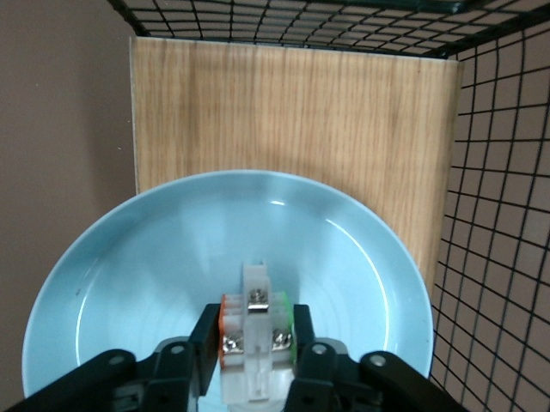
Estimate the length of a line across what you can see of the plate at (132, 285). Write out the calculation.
True size ≈ 16.0 cm
Edge pixels: (42, 287), (416, 268)
Size in pixels = √((416 - 42)² + (287 - 268)²) = 374 px
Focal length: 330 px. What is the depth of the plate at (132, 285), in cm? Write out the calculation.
Depth = focal length × true size / size in pixels = 330 × 16.0 / 374 = 14.1 cm
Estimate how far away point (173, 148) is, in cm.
14.7
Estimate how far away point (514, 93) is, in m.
0.33
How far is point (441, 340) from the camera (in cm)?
37.4
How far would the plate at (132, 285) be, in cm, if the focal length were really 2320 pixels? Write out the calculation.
Depth = focal length × true size / size in pixels = 2320 × 16.0 / 374 = 99.3 cm
